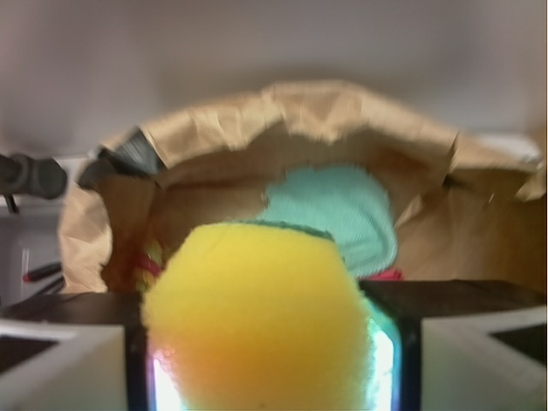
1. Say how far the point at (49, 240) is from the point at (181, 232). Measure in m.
0.152 m
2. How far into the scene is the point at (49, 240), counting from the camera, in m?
0.284 m
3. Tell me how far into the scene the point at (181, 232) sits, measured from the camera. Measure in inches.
10.3 in
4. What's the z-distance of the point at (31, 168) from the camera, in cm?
28.5 cm
